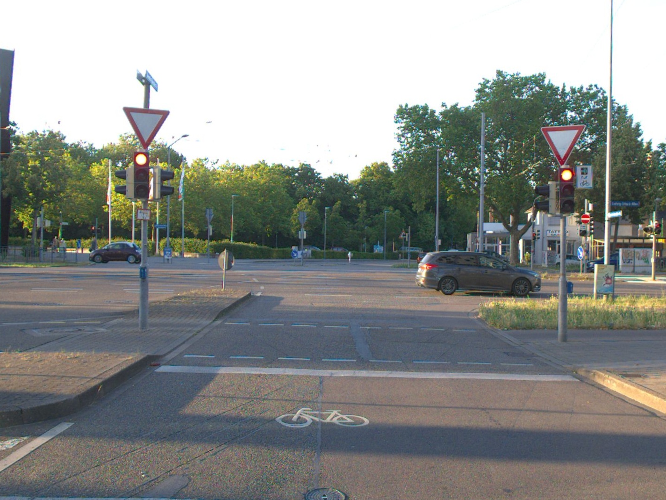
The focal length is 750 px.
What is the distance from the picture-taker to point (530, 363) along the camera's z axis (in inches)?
447

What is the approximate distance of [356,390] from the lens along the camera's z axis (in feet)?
28.9

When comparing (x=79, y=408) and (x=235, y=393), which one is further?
(x=235, y=393)

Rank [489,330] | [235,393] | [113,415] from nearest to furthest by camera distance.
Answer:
[113,415] < [235,393] < [489,330]

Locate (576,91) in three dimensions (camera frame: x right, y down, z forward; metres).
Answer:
(22.39, -13.92, 68.74)

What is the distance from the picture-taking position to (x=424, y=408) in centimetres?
777

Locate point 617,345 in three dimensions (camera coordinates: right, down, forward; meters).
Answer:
(5.01, 1.61, 13.10)

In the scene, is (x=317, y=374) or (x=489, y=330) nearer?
(x=317, y=374)

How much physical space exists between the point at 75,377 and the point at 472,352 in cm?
659

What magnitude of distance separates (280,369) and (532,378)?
11.0 feet

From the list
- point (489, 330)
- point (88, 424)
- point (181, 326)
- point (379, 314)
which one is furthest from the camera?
point (379, 314)

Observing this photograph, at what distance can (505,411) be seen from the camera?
767 centimetres

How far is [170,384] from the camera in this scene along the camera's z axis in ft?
29.4

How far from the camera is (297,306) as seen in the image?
2074 centimetres

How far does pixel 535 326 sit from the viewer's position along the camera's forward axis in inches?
643

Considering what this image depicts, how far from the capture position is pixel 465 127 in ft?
219

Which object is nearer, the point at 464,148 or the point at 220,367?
the point at 220,367

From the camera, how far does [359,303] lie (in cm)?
2213

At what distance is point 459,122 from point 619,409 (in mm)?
60661

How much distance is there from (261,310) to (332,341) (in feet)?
19.1

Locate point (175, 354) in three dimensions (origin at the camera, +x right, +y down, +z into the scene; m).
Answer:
(-2.36, 1.49, 11.42)

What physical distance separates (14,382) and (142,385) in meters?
1.38

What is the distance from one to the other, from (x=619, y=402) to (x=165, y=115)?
9439 mm
